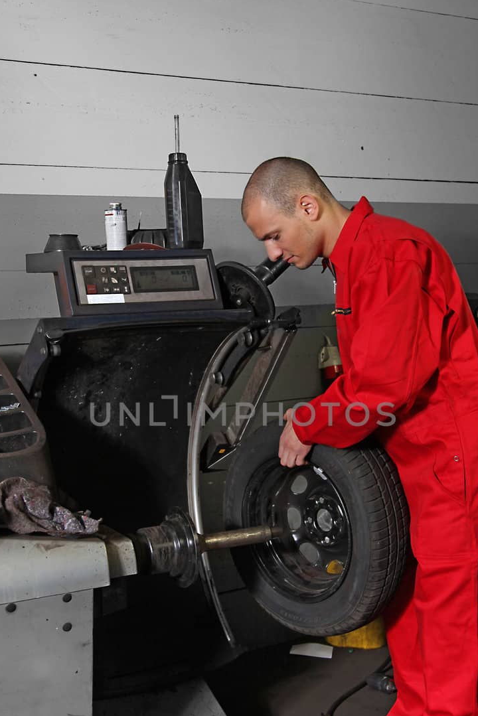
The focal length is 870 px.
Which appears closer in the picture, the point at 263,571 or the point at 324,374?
the point at 263,571

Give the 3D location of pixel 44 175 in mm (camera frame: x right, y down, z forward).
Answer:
(-546, -511, 2487)

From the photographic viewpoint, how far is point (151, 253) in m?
2.04

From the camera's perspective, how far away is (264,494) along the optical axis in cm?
219

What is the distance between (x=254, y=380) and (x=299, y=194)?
524 mm

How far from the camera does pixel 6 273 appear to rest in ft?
8.00

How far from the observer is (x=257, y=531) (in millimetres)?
1993

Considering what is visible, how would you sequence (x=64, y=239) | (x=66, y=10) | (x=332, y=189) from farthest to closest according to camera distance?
(x=332, y=189)
(x=66, y=10)
(x=64, y=239)

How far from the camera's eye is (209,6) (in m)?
2.72

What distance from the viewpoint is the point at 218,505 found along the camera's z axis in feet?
9.50

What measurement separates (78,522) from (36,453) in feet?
0.58

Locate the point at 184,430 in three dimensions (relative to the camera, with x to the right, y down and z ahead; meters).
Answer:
(-0.15, 0.19, 2.31)

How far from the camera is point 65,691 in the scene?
1.70 m

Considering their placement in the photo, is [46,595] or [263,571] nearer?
[46,595]

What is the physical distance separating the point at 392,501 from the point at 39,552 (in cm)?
76

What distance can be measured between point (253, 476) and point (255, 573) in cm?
25

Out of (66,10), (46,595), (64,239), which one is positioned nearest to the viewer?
(46,595)

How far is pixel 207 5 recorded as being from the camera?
2716mm

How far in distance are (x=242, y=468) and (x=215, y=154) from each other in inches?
43.2

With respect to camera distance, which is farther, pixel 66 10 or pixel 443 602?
pixel 66 10

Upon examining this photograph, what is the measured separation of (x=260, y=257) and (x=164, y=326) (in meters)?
0.97

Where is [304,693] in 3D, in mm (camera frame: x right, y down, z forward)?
(202, 1033, 2631)

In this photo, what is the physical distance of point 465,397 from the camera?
6.08ft
